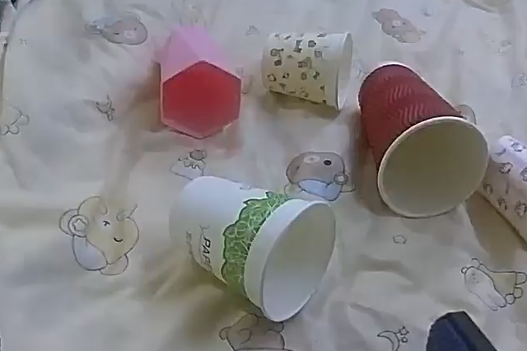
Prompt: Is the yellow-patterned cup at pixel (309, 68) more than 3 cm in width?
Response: yep

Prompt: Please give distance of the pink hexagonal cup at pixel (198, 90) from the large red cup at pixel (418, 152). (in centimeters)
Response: 16.9 cm

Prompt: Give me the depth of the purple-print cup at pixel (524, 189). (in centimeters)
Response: 32.4 cm

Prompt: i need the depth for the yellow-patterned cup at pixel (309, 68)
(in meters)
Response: 0.415 m

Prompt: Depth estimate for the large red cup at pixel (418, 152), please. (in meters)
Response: 0.334 m

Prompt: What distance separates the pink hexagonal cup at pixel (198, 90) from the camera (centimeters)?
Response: 38.5 cm

